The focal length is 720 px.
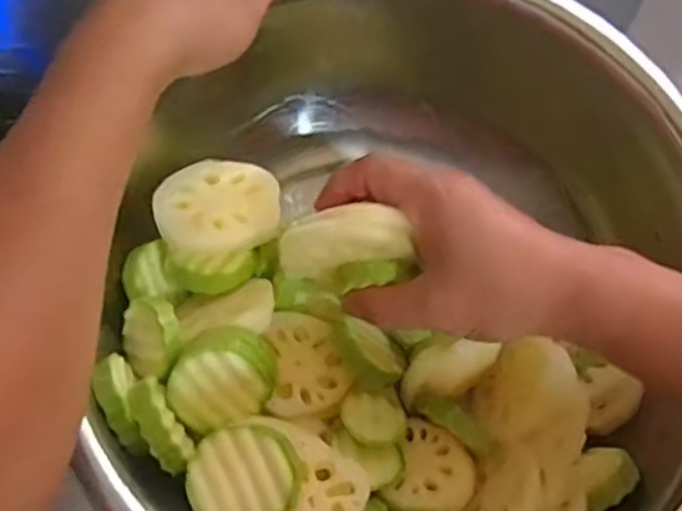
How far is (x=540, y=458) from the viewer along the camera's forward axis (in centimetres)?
37.9

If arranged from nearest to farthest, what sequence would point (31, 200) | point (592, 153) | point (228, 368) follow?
point (31, 200) < point (228, 368) < point (592, 153)

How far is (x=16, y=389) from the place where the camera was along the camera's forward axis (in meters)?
0.252

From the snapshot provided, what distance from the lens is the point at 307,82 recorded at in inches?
19.32

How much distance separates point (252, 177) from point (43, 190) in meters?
0.172

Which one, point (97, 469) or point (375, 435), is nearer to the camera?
point (97, 469)

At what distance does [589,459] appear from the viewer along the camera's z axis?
38.8 centimetres

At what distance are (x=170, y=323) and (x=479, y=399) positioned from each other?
0.185 meters

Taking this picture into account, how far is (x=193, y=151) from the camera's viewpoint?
1.492 ft

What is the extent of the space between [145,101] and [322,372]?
7.27 inches

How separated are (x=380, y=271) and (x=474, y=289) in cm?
5.4

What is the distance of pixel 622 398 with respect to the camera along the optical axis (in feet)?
1.375

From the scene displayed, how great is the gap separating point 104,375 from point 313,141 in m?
0.230

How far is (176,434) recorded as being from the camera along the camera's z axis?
0.352m

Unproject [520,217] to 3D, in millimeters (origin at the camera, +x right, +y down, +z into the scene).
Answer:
(85, -18, 347)

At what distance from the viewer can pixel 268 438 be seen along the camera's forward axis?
345 millimetres

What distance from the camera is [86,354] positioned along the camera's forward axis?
0.964ft

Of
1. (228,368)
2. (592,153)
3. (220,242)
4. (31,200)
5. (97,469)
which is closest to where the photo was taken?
(31,200)

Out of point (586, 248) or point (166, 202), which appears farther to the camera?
point (166, 202)

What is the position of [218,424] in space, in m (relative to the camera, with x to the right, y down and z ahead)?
(-0.064, 0.089, 0.373)

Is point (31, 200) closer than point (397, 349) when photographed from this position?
Yes

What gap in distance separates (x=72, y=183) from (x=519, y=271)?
20.1cm

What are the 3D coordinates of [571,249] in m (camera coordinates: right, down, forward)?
(0.107, -0.002, 0.343)
